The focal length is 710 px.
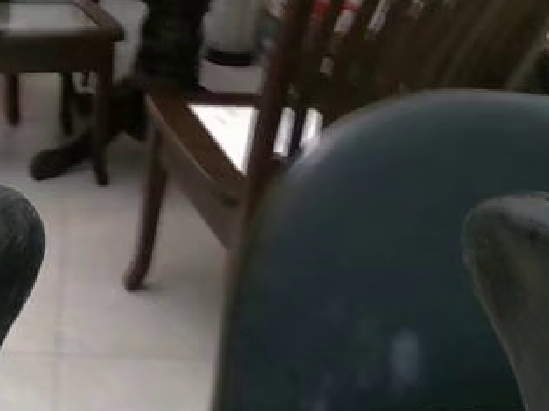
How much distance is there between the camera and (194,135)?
1032 millimetres

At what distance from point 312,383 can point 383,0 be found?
587 millimetres

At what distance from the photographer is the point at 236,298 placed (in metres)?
0.318

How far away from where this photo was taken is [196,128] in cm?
105.5

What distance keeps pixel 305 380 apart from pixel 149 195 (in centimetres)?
88.9

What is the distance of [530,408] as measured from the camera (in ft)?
0.315

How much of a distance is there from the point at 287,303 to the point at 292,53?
0.514 metres

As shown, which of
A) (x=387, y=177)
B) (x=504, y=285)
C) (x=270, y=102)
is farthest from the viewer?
(x=270, y=102)

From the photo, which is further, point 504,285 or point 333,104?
point 333,104

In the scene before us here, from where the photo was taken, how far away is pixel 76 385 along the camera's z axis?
107.7 cm

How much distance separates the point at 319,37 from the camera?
2.592 ft

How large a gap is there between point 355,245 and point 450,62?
0.620 m

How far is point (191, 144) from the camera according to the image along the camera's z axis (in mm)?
1011

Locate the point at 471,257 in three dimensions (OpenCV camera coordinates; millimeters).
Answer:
(30, 8, 112)

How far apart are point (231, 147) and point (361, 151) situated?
2.321 feet

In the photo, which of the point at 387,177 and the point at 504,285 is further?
the point at 387,177

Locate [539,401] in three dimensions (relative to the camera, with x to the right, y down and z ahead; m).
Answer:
(0.033, 0.024, 0.093)

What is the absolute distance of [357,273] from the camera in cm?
32.6

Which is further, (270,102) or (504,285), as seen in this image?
(270,102)

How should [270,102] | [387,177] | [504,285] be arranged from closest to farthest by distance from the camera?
[504,285], [387,177], [270,102]

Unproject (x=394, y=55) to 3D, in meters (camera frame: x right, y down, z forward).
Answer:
(0.142, -0.181, 0.854)

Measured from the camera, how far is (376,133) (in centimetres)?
32.3

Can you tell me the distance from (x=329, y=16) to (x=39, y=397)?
697 mm
